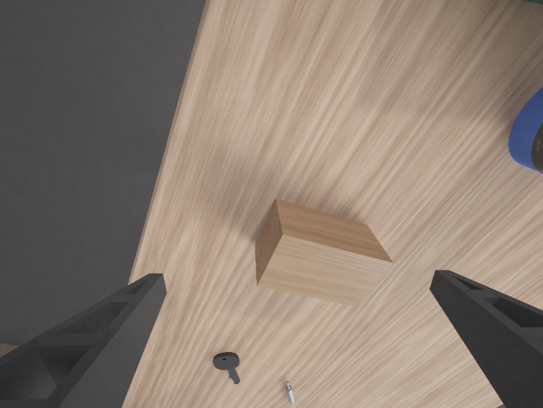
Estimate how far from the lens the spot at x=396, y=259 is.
20.2 cm

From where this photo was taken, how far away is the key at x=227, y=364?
25.2 cm

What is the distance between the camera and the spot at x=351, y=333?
25.0 cm

